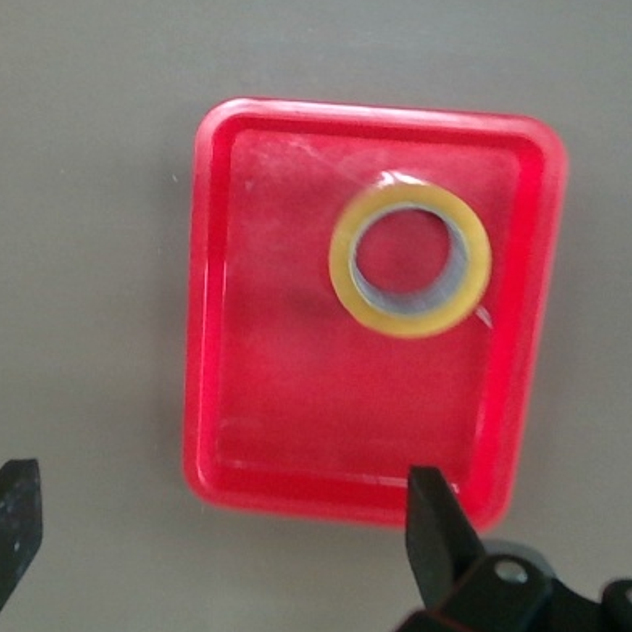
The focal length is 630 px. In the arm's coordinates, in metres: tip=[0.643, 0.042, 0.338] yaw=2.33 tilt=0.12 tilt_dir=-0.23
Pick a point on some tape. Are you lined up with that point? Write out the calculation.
Tape: at (421, 313)
Going straight down, the gripper lands at: (296, 248)
Offset right in the image ≈ 0.092 m
Offset up in the image ≈ -0.041 m
Image right, in the arm's axes = (cos(yaw), sin(yaw)) = (cos(2.33), sin(2.33)) = (-0.688, 0.725)
Image up, in the arm's axes = (-sin(yaw), cos(yaw)) = (-0.725, -0.688)
Move = offset right · image right + offset up · image up = 0.092 · (-0.688, 0.725) + (-0.041) · (-0.725, -0.688) = (-0.034, 0.095) m
Goal = tip + move = (0.643, 0.042) + (-0.034, 0.095) = (0.609, 0.137) m
Length of the move = √((-0.034)² + 0.095²) = 0.101 m
Lined up (within 0.02 m)? 0.101 ≥ 0.02, so no
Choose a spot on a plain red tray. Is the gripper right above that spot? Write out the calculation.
Plain red tray: at (315, 410)
Going straight down, the gripper lands at: (296, 248)
Offset right in the image ≈ 0.014 m
Offset up in the image ≈ -0.138 m
Image right, in the arm's axes = (cos(yaw), sin(yaw)) = (cos(2.33), sin(2.33)) = (-0.688, 0.725)
Image up, in the arm's axes = (-sin(yaw), cos(yaw)) = (-0.725, -0.688)
Move = offset right · image right + offset up · image up = 0.014 · (-0.688, 0.725) + (-0.138) · (-0.725, -0.688) = (0.090, 0.105) m
Goal = tip + move = (0.643, 0.042) + (0.090, 0.105) = (0.733, 0.147) m
Length of the move = √(0.090² + 0.105²) = 0.138 m
Lined up (within 0.02 m)? 0.138 ≥ 0.02, so no
